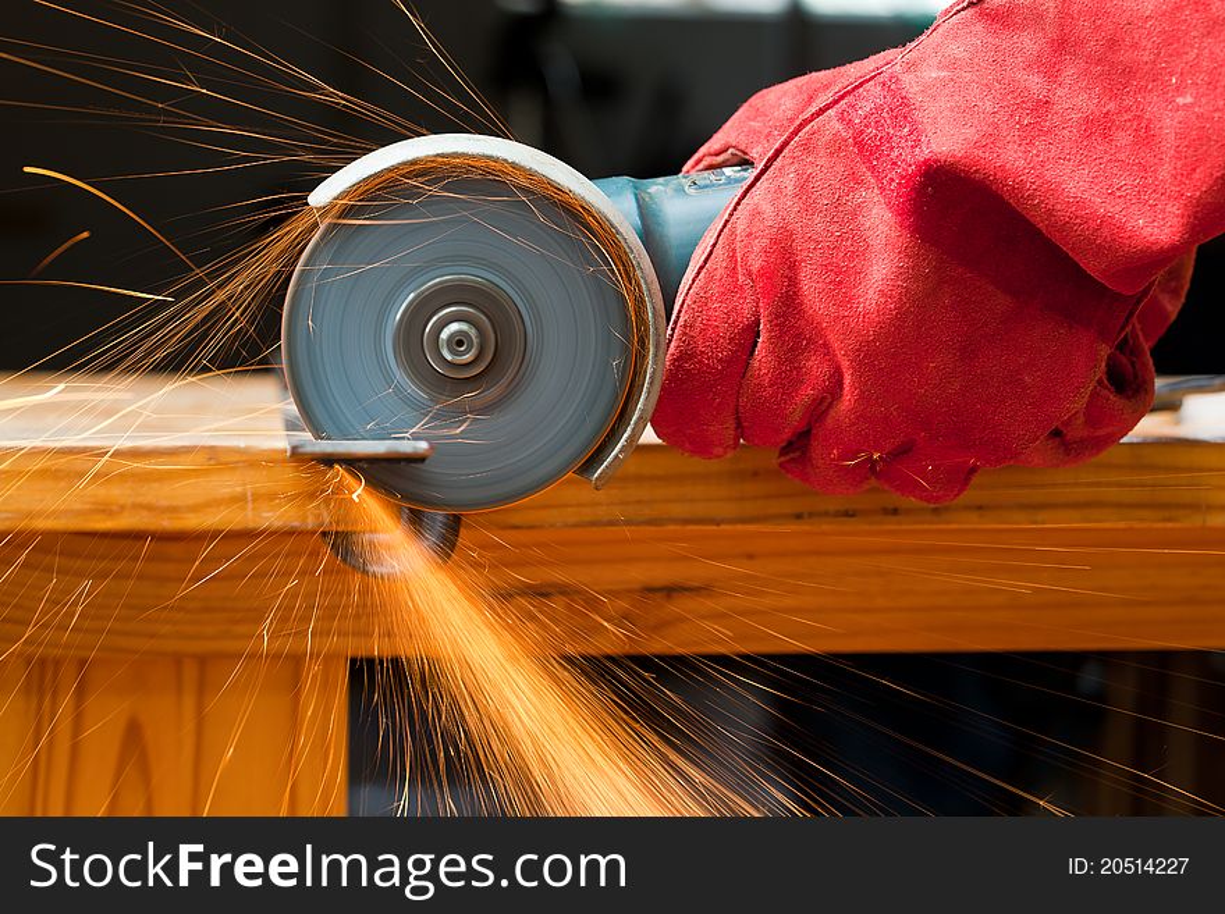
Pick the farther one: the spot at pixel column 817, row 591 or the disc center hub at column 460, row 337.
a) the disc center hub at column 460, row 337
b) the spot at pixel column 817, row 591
b)
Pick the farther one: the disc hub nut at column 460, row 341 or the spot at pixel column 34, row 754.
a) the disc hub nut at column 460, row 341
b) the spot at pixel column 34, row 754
b)
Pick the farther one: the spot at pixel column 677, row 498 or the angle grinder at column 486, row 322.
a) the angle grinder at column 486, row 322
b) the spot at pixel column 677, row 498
b)
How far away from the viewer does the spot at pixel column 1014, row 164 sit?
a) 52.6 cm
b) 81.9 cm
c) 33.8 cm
a)
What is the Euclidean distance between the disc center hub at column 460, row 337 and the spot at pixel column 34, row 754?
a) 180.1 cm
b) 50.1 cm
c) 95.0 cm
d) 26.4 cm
d)
